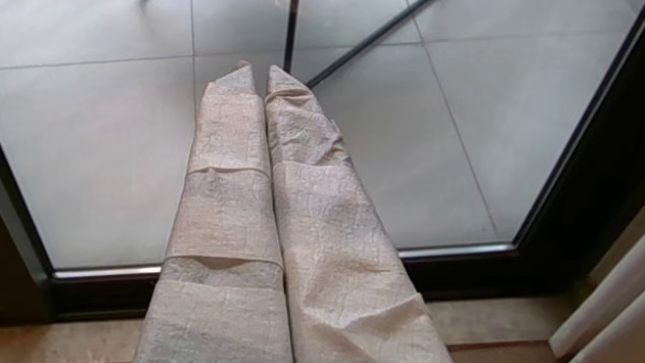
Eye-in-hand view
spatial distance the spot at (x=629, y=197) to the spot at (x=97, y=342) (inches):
33
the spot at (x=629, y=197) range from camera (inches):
38
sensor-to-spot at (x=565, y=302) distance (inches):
50
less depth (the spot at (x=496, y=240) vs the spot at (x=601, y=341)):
spot at (x=601, y=341)
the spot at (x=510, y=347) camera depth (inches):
48
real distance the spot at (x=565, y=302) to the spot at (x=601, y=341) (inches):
8
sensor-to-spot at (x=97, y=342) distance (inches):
45
